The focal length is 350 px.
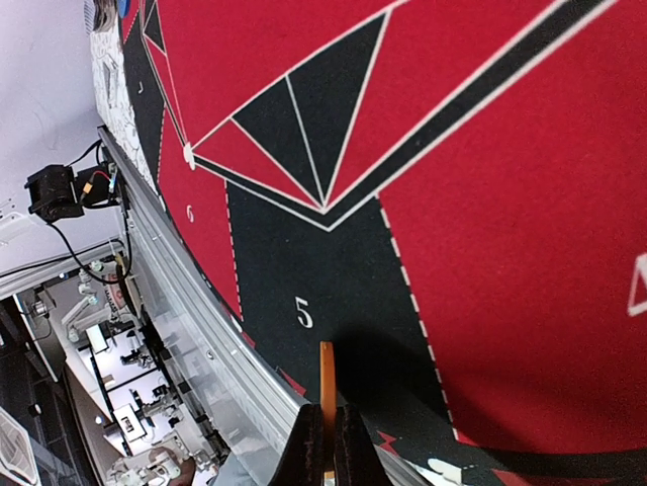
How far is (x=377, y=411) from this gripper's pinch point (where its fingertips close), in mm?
31

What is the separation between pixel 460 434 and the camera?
0.086m

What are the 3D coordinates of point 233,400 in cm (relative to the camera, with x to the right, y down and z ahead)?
(-9.7, 16.7, 32.6)

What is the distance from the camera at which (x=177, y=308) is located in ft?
1.205

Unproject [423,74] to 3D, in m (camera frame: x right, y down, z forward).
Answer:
(0.020, -0.033, 0.062)

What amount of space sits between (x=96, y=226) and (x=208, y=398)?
52.4 cm

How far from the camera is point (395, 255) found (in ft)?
0.279

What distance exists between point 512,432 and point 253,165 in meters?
0.121

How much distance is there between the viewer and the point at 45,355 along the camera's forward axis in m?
0.786

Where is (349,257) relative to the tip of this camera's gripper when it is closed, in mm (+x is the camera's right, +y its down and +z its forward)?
(6, -47, 6)

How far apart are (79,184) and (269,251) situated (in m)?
0.514

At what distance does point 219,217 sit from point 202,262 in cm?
6.5

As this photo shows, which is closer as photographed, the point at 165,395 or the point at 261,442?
the point at 261,442

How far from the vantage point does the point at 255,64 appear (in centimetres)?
10.3

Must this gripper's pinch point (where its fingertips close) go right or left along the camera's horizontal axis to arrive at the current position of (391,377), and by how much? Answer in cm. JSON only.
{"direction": "right", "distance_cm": 2.0}

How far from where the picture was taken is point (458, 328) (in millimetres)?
77

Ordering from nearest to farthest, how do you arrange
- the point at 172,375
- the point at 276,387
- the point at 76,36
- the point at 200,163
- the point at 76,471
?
1. the point at 200,163
2. the point at 276,387
3. the point at 76,36
4. the point at 172,375
5. the point at 76,471

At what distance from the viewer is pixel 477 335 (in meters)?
0.072

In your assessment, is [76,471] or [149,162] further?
[76,471]

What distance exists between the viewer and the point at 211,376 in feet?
1.219

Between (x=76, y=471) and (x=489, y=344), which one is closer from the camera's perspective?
(x=489, y=344)

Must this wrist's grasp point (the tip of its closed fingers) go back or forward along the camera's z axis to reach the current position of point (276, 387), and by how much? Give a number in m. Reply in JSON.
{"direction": "forward", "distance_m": 0.108}

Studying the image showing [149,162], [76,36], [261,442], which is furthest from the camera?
[76,36]

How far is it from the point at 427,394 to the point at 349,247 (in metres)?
0.050

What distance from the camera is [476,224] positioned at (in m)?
0.065

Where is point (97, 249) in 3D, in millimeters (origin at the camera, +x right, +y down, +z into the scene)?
(-574, 22, 739)

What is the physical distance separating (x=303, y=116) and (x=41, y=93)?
2.467 feet
